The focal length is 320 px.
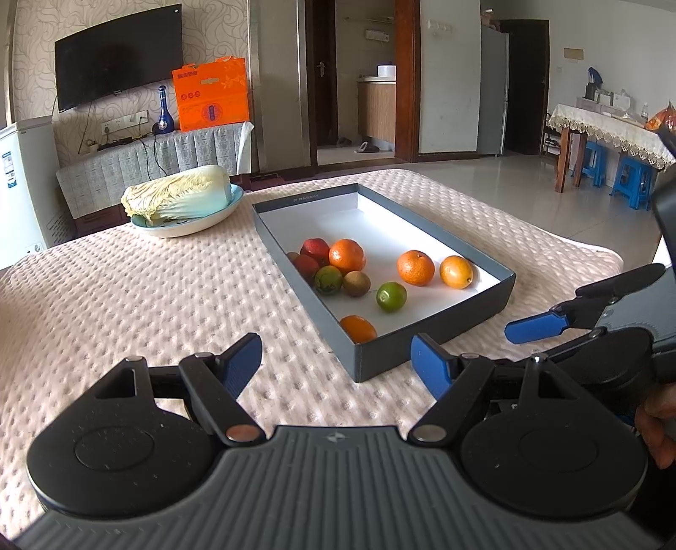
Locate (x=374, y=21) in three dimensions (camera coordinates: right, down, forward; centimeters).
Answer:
(45.4, -290.0, 292.8)

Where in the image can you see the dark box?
(394,350)

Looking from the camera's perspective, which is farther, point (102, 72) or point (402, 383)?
point (102, 72)

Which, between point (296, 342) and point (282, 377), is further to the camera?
point (296, 342)

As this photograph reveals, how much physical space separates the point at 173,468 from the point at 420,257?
29.5cm

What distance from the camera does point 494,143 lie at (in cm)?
309.0

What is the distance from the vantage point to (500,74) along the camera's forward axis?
2.65 m

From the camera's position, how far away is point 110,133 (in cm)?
159.0

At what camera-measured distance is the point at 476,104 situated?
8.866 feet

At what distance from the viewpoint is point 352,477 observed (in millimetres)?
48

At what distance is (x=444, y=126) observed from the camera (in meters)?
2.69

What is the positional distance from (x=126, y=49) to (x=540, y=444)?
92.01 inches

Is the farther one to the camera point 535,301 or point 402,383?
point 535,301

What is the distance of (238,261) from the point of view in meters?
0.38

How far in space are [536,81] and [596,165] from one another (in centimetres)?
146.7

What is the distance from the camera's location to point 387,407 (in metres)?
0.20

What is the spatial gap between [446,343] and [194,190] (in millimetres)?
421

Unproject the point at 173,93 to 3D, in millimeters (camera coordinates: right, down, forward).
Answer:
(-1055, -1105, 1620)
